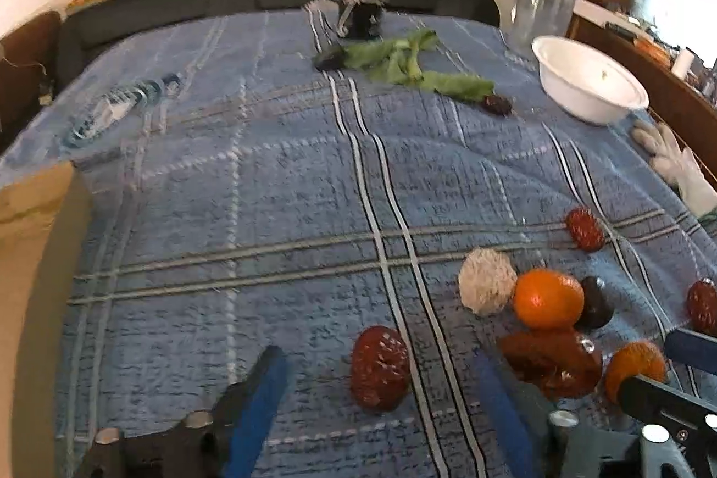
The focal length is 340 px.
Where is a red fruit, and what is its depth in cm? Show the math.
Pixel: (381, 376)
Endpoints: (350, 369), (410, 369)
Size in pixels = 410 - 350 = 60 px
Physical size: about 2.1 cm
Distance from the camera = focal length * physical size / size in pixels = 340 * 2.1 / 60 = 11.9 cm
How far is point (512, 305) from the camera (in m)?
0.148
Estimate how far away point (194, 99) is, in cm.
23.3
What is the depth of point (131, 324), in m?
0.120
